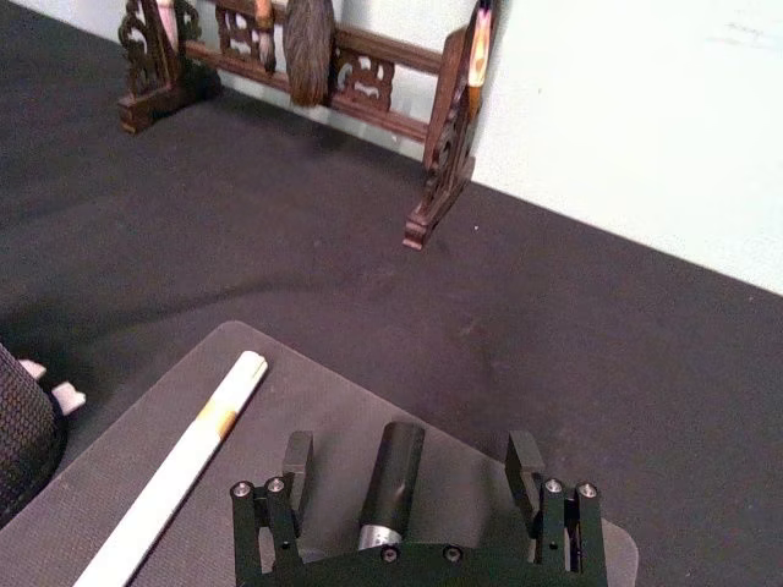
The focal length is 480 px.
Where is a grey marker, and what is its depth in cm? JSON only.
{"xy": [390, 489], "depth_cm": 19.5}
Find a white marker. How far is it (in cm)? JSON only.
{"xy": [185, 489], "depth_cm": 19.7}
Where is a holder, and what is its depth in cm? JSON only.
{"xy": [20, 440], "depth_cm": 18.8}
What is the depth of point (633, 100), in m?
0.294
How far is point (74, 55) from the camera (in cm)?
45.6
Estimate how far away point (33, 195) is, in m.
0.323
